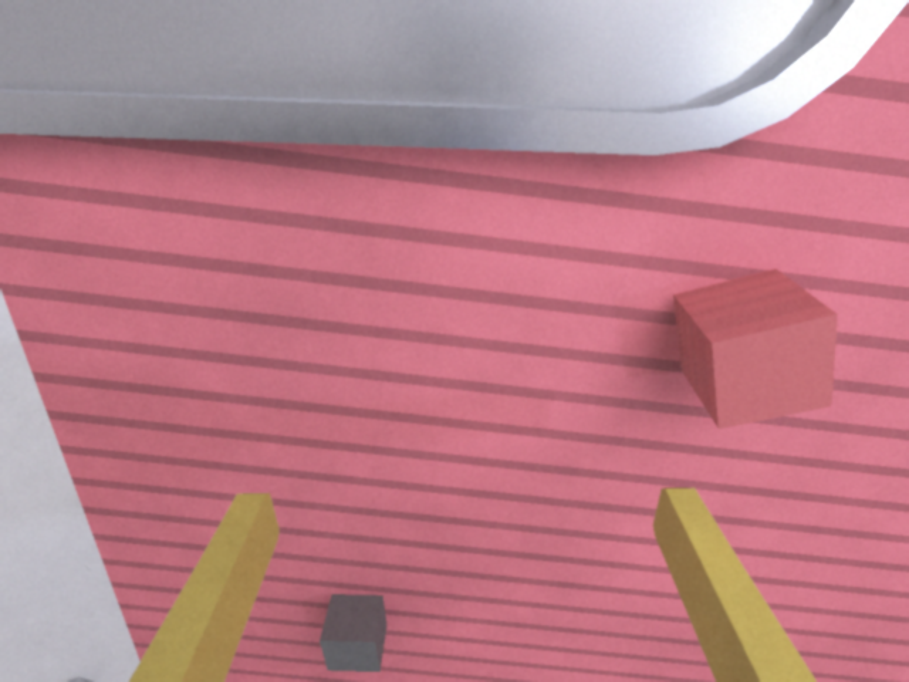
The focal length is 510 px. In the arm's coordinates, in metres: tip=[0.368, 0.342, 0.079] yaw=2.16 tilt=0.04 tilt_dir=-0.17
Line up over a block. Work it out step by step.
Block: at (756, 348)
Spot straight below the gripper: (467, 401)
Error right in the picture ≈ 0.063 m
Error up in the picture ≈ 0.033 m
Picture right, in the arm's axes = (cos(yaw), sin(yaw)) = (cos(2.16), sin(2.16)) = (-0.556, 0.831)
Picture up, in the arm's axes = (-sin(yaw), cos(yaw)) = (-0.831, -0.556)
Move = error right × picture right + error up × picture up = 0.063 × (-0.556, 0.831) + 0.033 × (-0.831, -0.556) = (-0.062, 0.034) m
New position = tip + move = (0.368, 0.342) + (-0.062, 0.034) = (0.306, 0.376) m
Length of the move = √((-0.062)² + 0.034²) = 0.071 m
Lined up already (within 0.02 m)? 0.071 ≥ 0.02, so no
